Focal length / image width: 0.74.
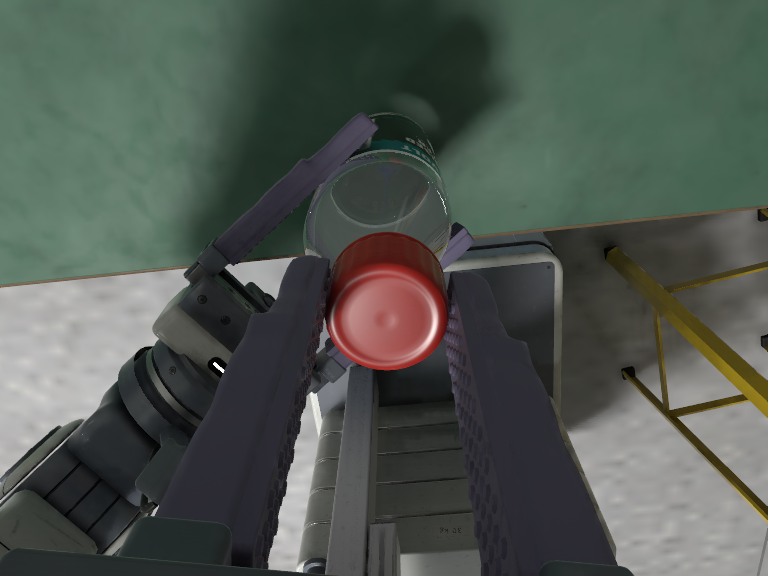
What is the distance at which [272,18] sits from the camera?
0.380m

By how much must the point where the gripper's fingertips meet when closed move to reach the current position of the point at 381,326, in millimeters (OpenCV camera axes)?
(-2, 10, -15)

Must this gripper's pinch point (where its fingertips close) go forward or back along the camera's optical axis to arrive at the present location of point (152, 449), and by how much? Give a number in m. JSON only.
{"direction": "forward", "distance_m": 0.113}

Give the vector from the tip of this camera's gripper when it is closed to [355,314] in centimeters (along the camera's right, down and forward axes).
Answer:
(-0.9, 0.6, -1.7)

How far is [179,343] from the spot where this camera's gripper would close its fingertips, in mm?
154

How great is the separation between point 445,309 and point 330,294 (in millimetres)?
31

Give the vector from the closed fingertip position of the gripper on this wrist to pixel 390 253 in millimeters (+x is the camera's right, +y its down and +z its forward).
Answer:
(1, -10, -18)

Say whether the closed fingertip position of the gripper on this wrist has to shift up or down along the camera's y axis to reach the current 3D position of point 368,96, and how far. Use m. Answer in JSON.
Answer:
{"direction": "up", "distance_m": 0.135}

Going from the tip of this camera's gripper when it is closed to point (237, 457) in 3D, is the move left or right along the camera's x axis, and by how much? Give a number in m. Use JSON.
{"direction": "left", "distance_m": 0.023}

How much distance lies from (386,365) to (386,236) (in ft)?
0.118

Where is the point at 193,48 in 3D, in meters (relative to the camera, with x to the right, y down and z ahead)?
(-0.130, -0.163, 0.389)

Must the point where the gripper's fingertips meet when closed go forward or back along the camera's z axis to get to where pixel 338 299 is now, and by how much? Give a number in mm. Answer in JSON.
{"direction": "back", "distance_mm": 19}

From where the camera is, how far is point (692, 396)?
1.523 m

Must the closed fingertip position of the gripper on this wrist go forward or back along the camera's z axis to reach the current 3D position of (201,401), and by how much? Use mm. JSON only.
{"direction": "forward", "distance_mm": 110}

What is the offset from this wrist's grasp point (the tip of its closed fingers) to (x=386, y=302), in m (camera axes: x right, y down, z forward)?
(0.000, 0.003, -0.018)

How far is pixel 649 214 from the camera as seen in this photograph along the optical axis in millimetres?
434

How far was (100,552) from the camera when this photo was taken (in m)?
0.290

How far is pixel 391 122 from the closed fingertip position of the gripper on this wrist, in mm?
211

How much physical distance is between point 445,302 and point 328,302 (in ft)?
0.101

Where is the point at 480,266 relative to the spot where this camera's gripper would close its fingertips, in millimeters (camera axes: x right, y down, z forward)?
(191, -43, 967)
